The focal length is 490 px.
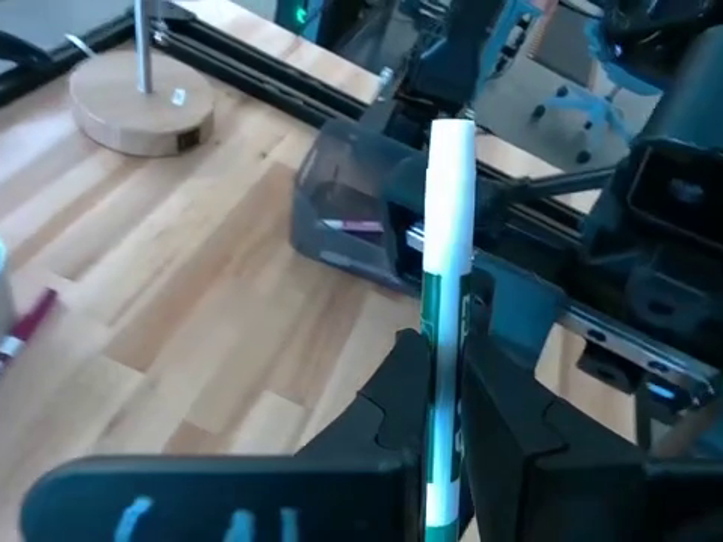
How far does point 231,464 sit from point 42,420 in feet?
1.300

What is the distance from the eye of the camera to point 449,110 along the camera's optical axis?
0.567 m

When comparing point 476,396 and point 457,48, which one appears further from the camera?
point 457,48

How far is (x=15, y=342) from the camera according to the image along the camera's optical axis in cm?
37.4

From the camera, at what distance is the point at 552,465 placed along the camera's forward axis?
2.11 inches

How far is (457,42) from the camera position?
50.0 centimetres

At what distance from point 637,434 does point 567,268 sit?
1.421 ft

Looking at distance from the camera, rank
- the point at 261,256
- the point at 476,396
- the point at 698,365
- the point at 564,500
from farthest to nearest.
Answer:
the point at 261,256, the point at 698,365, the point at 476,396, the point at 564,500

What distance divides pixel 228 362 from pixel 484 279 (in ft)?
1.043

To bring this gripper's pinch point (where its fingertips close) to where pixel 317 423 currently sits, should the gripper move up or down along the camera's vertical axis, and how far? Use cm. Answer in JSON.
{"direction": "down", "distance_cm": 10.6}

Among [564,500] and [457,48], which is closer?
[564,500]

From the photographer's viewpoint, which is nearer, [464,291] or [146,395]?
[464,291]

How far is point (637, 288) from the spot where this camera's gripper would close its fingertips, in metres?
0.072

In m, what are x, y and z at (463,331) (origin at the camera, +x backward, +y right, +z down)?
(-0.099, 0.021, 0.013)

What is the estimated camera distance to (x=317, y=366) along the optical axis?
43.8 cm

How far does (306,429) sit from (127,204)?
0.277 meters

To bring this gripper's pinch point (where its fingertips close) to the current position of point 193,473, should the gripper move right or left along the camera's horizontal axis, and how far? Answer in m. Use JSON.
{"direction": "left", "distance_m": 0.032}

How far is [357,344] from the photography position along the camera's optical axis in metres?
0.463

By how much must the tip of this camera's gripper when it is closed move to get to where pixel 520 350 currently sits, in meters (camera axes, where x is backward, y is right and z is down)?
(-0.035, 0.028, 0.004)

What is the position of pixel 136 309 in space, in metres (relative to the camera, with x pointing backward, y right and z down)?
(-0.425, -0.187, 0.032)

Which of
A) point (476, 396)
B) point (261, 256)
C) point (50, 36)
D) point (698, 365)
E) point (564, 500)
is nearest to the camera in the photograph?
point (564, 500)

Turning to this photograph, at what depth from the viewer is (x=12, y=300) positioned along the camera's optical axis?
0.381 m

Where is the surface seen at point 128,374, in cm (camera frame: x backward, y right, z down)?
(-39.2, -17.9, 8.0)

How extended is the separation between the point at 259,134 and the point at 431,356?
0.553 meters

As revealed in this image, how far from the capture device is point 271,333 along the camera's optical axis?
1.462ft

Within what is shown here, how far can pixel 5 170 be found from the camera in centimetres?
47.2

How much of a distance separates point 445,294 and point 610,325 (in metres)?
0.084
